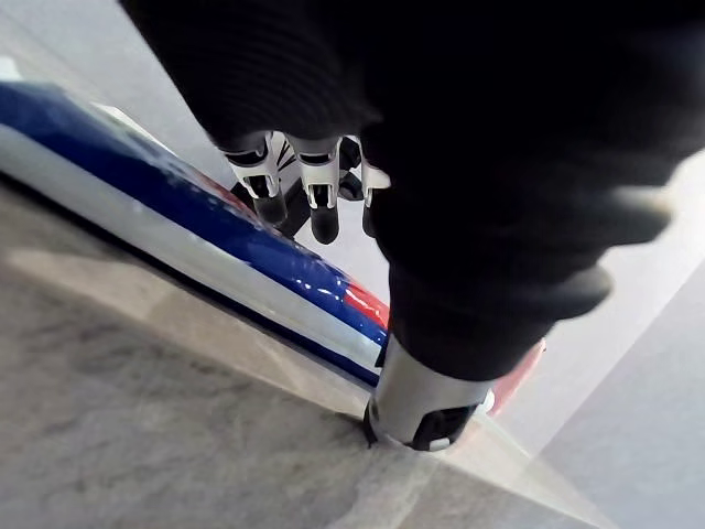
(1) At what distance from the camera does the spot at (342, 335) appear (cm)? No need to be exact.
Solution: Around 12 cm
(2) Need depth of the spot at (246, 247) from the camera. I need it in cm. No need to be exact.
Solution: Around 10 cm
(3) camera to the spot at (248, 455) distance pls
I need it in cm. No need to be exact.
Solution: Around 7 cm
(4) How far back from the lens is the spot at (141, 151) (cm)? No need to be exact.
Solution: Around 10 cm
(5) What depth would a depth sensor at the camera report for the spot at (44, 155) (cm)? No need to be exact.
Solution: Around 8 cm
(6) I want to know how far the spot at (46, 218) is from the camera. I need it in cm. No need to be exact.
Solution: Around 8 cm
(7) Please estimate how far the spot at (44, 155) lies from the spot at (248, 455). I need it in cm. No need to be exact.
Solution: Around 9 cm
